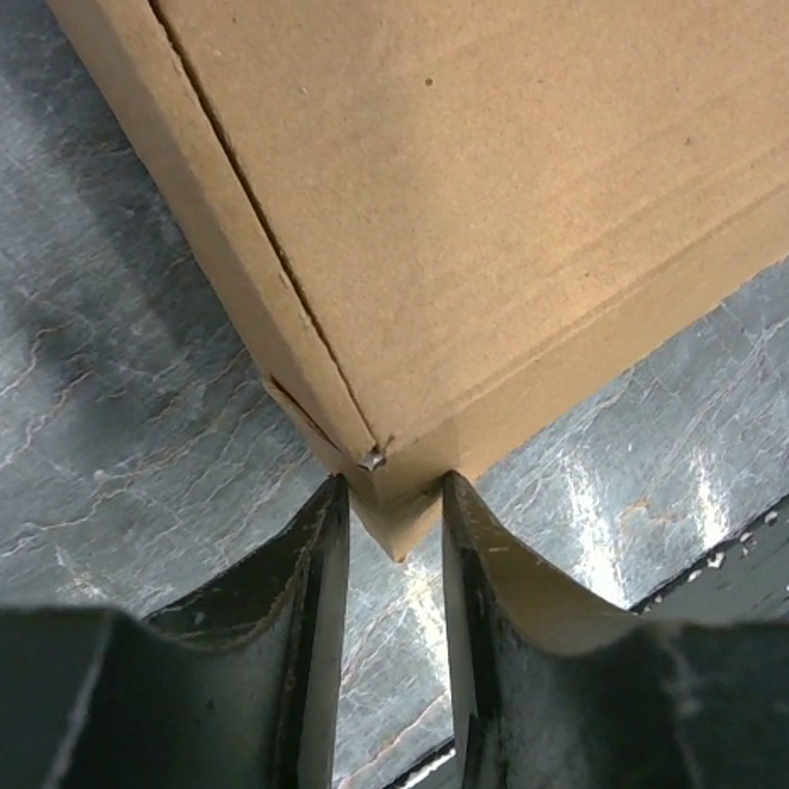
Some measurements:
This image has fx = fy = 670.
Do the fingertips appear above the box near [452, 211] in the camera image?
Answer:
No.
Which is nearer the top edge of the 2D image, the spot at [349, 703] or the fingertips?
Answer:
The fingertips.
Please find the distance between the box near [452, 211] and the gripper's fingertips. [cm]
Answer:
6.6 cm.
